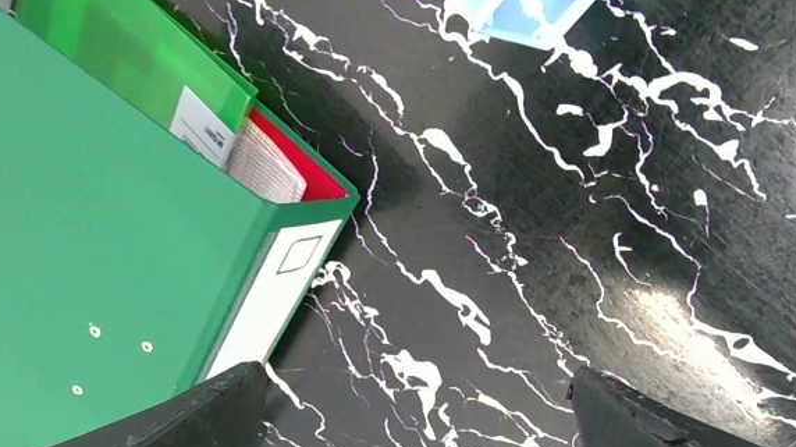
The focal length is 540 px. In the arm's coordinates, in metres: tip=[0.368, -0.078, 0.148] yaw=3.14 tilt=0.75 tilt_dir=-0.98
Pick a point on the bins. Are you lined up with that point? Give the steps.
Bins: pixel (528, 0)
Going straight down, the gripper lands at: (549, 279)
Offset right in the picture ≈ 0.001 m
Offset up in the picture ≈ 0.111 m
Picture right, in the arm's axes = (cos(yaw), sin(yaw)) = (cos(3.14), sin(3.14)) = (-1.000, 0.002)
Picture up, in the arm's axes = (-sin(yaw), cos(yaw)) = (-0.002, -1.000)
Move = offset right × picture right + offset up × picture up = 0.001 × (-1.000, 0.002) + 0.111 × (-0.002, -1.000) = (-0.001, -0.111) m
New position = tip + move = (0.368, -0.078) + (-0.001, -0.111) = (0.367, -0.189) m
Distance to move = √((-0.001)² + (-0.111)²) = 0.111 m
Lined up (within 0.02 m)? 0.111 ≥ 0.02, so no
